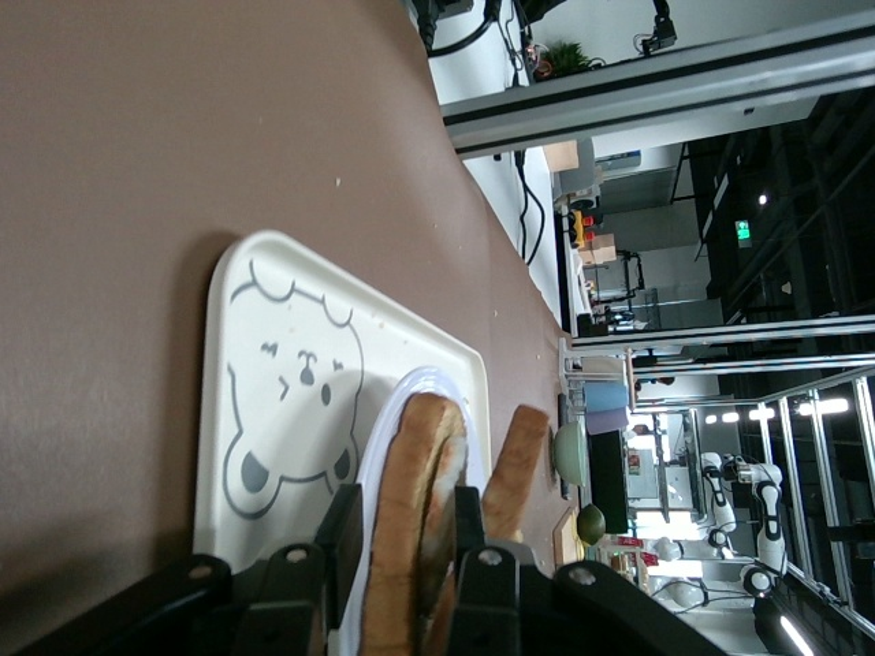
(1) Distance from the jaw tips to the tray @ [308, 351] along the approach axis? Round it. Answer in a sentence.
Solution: Projected onto the approach axis, the distance from the fingertips to the tray @ [308, 351] comes to 9 centimeters.
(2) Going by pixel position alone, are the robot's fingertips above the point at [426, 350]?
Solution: No.
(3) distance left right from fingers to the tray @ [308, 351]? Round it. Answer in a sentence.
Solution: The lateral shift required before the jaws line up with the tray @ [308, 351] is 5 centimeters to the left.
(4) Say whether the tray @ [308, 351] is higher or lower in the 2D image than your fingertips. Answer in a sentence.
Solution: In the 2D image, the tray @ [308, 351] appears higher than the fingertips.
